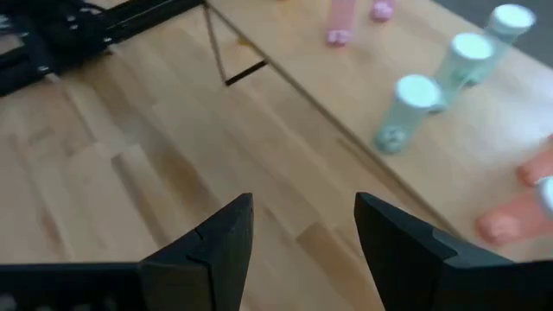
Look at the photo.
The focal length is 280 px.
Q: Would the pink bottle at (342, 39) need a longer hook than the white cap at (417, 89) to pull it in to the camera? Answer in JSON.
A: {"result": "yes"}
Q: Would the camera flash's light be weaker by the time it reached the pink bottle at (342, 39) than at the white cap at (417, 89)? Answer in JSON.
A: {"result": "yes"}
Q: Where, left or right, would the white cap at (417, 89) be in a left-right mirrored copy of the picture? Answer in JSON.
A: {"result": "left"}
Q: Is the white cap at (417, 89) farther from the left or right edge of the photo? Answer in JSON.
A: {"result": "left"}
